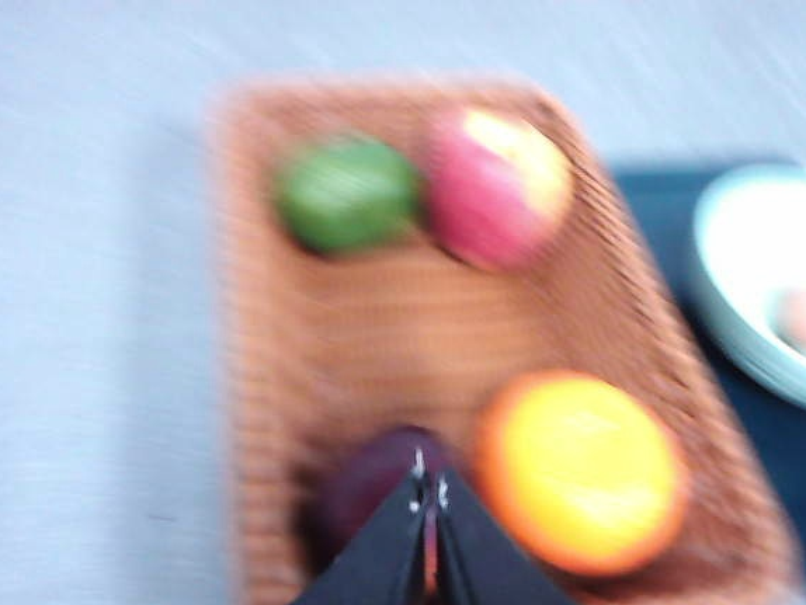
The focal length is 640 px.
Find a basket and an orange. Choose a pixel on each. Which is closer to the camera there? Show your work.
Basket: at (351, 347), depth: about 32.6 cm
Orange: at (579, 469), depth: about 23.9 cm
Depths: 23.9 < 32.6
Closer to the camera: orange
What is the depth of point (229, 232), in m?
0.289
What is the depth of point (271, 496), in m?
0.228
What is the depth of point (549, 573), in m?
0.258
